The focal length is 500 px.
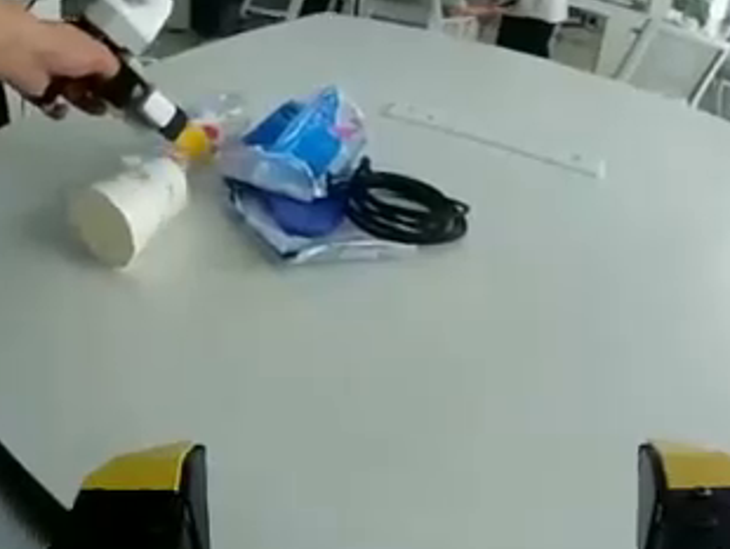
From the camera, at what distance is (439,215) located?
421 millimetres

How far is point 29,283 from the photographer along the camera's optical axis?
0.328 metres

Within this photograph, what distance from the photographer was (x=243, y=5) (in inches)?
112.93

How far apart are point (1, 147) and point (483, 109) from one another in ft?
2.219

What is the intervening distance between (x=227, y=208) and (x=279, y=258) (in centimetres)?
8.6

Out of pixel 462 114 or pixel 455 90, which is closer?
pixel 462 114

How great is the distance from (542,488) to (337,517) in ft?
0.359

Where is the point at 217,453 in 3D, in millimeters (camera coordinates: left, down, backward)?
(80, 96, -247)

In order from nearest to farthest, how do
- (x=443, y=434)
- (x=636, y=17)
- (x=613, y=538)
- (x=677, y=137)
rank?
1. (x=613, y=538)
2. (x=443, y=434)
3. (x=677, y=137)
4. (x=636, y=17)

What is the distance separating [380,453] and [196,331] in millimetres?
143

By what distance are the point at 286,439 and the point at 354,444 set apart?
0.121ft

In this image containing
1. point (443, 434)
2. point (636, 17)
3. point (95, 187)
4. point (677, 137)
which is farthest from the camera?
point (636, 17)

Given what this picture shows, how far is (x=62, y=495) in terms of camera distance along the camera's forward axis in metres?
0.209

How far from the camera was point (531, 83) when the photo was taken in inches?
32.81

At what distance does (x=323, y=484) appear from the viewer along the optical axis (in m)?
0.239

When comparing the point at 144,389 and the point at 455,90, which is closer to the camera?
the point at 144,389

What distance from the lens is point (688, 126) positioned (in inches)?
31.38

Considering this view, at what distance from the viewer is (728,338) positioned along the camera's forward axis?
335mm

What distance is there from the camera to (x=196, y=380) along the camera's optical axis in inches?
11.14

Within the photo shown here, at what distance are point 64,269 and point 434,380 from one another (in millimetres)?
291

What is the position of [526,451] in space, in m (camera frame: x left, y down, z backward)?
(-0.088, 0.101, -0.259)

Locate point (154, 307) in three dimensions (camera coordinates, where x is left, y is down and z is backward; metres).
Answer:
(0.147, 0.025, -0.326)
